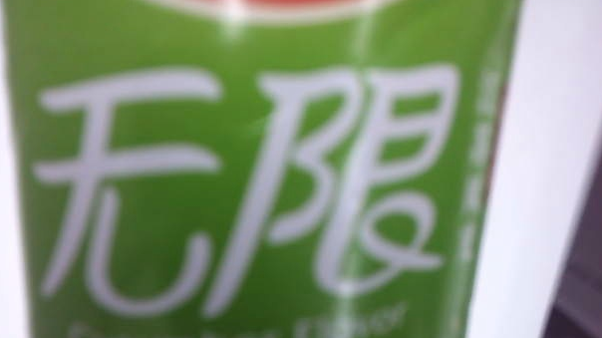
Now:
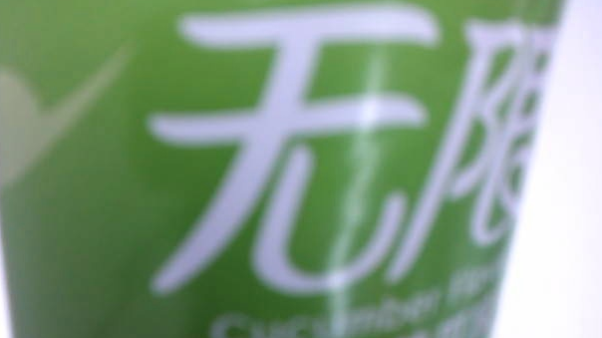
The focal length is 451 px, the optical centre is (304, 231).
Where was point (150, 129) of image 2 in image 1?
moved
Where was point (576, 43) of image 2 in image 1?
out of view
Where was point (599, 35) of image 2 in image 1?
out of view
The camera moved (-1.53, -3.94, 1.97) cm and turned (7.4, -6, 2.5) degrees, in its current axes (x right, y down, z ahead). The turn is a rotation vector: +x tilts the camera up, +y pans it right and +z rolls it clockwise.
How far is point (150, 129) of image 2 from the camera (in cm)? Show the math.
Match in image 1: it moved, so can't triangulate
Depth by eye ≈ 6.2 cm
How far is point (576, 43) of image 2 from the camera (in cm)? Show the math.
Match in image 1: out of view, so can't triangulate
Depth by eye ≈ 21.8 cm
